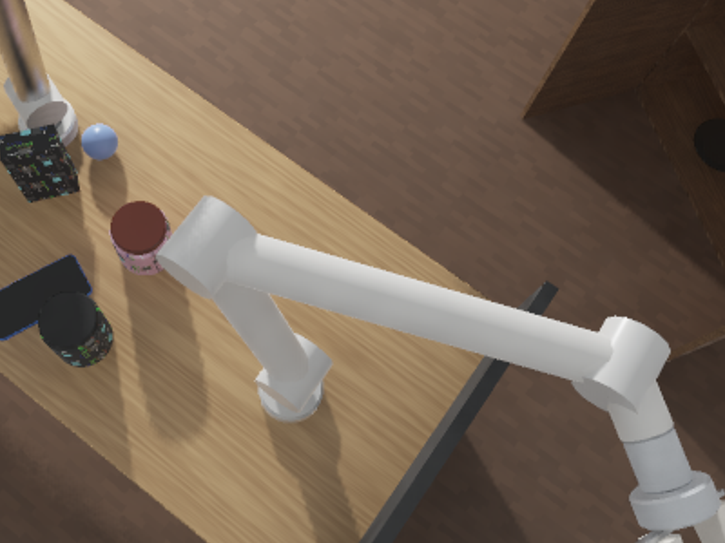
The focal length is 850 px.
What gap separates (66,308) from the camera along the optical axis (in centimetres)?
112.8

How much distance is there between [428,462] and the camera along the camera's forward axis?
3.585 feet

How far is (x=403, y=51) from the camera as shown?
7.282ft

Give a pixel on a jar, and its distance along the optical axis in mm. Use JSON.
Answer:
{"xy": [140, 236], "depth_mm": 1188}

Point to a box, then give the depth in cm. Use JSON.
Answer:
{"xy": [38, 163], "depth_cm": 118.4}

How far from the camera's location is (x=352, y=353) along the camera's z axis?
128.1 centimetres

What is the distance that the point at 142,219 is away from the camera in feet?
3.922

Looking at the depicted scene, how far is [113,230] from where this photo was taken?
3.890 feet

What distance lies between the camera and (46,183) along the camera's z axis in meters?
1.249

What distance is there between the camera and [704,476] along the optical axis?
2.932 feet
